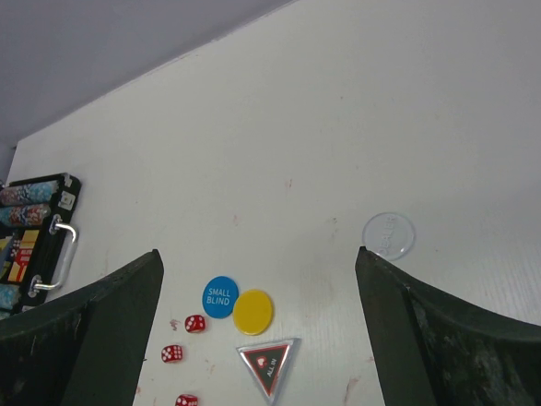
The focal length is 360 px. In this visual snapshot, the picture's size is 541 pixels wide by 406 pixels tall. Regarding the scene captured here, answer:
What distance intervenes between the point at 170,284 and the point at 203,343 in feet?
0.320

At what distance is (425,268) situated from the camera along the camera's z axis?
0.337m

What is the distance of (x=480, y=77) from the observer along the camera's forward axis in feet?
1.252

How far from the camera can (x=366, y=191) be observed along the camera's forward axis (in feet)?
1.295

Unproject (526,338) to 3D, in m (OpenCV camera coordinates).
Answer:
(0.040, 0.021, 0.055)

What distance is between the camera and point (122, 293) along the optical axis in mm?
109

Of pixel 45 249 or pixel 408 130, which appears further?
pixel 45 249

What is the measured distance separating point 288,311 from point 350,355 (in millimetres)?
79

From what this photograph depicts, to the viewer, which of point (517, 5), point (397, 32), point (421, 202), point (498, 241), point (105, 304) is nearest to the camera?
point (105, 304)

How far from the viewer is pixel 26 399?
67mm

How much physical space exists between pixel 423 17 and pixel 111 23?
1.614 feet

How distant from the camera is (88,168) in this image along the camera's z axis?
683mm

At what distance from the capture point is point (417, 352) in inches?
3.37

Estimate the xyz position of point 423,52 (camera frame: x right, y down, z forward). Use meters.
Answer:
(0.181, -0.178, 0.428)

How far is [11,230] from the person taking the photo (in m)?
0.678

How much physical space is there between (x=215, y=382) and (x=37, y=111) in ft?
2.367

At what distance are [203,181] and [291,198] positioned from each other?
0.150m

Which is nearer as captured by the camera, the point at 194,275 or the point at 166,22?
the point at 194,275

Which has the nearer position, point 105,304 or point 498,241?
point 105,304

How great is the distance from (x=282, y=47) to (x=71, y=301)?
530 mm

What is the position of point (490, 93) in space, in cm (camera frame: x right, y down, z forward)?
(22.7, -11.2, 37.0)

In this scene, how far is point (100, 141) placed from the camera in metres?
0.696

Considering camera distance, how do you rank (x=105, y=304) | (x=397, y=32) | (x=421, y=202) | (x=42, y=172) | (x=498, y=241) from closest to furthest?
(x=105, y=304) < (x=498, y=241) < (x=421, y=202) < (x=397, y=32) < (x=42, y=172)
